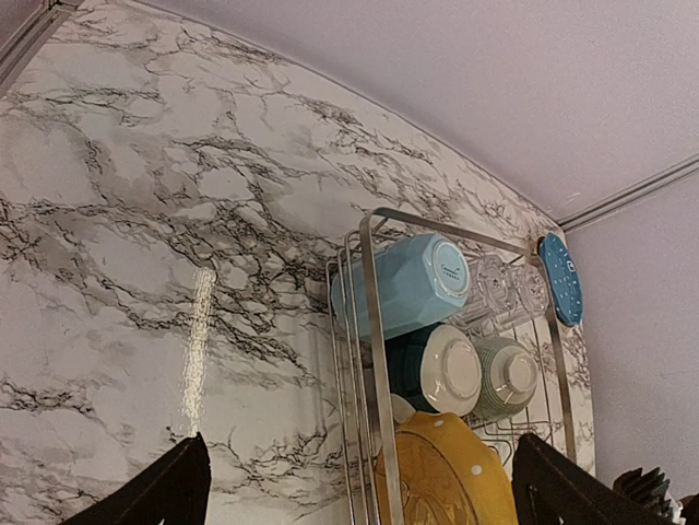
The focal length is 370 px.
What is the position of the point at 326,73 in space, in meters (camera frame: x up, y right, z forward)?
(0.298, -0.047, 0.507)

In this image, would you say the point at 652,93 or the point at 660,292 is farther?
the point at 660,292

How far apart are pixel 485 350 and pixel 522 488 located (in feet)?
1.078

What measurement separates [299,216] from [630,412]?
836 millimetres

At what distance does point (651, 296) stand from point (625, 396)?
242mm

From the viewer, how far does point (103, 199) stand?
26.8cm

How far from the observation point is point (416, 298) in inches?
10.92

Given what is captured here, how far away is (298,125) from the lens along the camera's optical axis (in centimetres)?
43.3

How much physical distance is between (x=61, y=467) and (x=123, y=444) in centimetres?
5.6

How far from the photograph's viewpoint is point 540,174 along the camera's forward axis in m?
0.727

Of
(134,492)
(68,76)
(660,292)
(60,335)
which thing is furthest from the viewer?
(660,292)

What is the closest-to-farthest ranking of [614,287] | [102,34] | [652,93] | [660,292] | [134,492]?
[134,492] → [102,34] → [652,93] → [660,292] → [614,287]

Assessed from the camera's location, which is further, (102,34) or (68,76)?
(102,34)

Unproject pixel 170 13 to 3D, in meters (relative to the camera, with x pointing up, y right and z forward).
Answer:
(0.343, -0.249, 0.369)

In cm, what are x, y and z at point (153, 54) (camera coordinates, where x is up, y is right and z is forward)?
(25.3, -23.9, 33.8)

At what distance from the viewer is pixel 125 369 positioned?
9.48 inches

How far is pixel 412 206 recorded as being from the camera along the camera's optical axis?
51.2cm

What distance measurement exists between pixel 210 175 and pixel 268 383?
20.8 centimetres

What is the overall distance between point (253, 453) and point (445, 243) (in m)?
0.237

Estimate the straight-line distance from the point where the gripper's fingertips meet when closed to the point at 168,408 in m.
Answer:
0.225

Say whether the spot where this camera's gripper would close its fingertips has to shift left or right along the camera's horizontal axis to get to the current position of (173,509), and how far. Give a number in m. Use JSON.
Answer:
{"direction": "left", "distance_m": 0.048}

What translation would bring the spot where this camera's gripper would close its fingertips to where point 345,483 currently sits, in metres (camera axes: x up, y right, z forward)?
(-0.153, -0.012, 0.222)

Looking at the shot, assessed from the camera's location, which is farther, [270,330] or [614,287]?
[614,287]

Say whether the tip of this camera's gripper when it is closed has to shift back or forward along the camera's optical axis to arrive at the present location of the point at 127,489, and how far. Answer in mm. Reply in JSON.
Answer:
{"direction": "back", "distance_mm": 32}

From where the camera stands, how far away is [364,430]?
346 millimetres

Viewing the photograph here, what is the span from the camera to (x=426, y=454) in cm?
23.4

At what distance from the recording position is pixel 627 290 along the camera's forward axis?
2.412 ft
